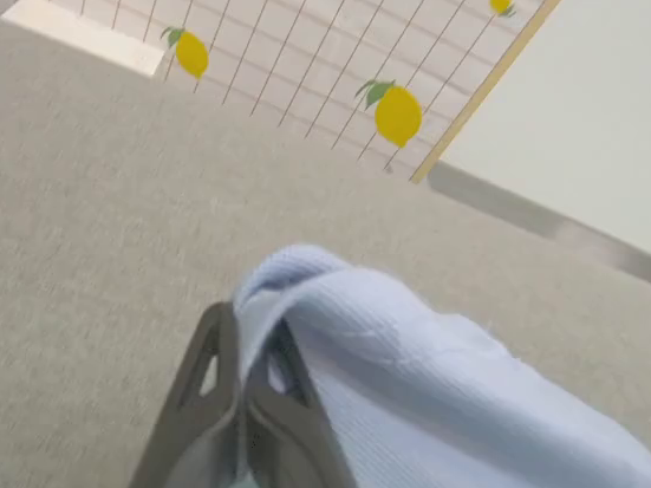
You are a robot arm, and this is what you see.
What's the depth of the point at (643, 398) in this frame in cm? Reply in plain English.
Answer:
In this image, the depth of the point at (643, 398) is roughly 40.4 cm.
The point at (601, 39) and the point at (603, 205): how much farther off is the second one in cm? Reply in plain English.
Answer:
Seen from the camera, the point at (603, 205) lies further off than the point at (601, 39) by about 23.8 cm.
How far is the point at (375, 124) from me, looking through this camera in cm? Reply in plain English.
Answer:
The camera is separated from the point at (375, 124) by 98.7 cm.
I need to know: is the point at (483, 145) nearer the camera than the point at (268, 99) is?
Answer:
no
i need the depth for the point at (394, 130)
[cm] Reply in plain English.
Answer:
The camera sees the point at (394, 130) at a depth of 99.7 cm.
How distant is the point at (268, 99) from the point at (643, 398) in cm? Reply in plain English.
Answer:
distance from the point at (643, 398) to the point at (268, 99) is roughly 70.8 cm
